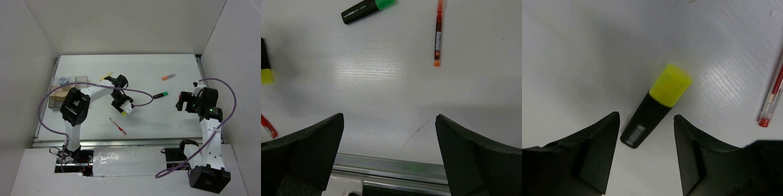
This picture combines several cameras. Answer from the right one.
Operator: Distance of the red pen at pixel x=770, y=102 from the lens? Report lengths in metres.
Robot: 0.145 metres
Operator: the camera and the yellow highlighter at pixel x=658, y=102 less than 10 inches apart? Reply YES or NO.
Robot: YES
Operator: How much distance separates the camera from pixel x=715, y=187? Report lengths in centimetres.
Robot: 5.8 centimetres
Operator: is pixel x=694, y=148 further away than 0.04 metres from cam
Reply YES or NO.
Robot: YES
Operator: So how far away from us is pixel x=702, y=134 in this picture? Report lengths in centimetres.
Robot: 9.3 centimetres
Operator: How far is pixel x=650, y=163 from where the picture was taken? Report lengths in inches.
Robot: 8.1 inches
